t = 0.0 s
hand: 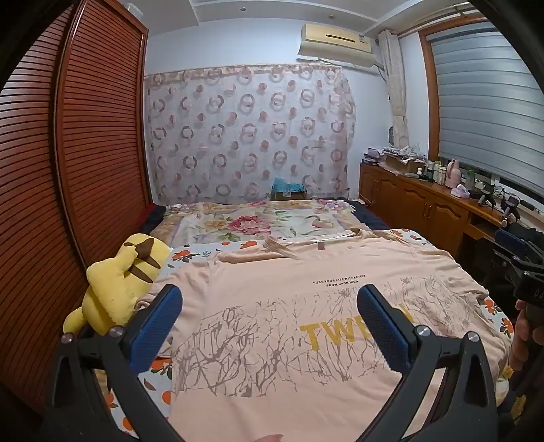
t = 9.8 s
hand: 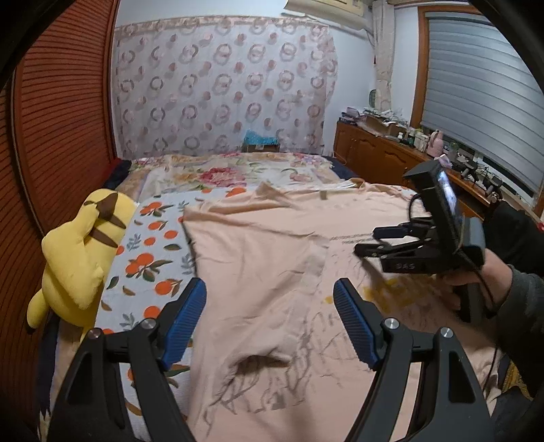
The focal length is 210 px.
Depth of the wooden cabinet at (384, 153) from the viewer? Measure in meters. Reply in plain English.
Estimated at 1.51 m.
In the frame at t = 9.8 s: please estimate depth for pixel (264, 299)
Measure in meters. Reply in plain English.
It's about 0.21 m away.
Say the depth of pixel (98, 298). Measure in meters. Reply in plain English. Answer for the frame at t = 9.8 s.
Pixel (98, 298) sits about 0.32 m away.
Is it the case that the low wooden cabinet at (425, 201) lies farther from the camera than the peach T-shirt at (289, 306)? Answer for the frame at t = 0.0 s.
yes
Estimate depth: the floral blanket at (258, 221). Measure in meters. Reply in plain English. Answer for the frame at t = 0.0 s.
1.29 m from the camera.
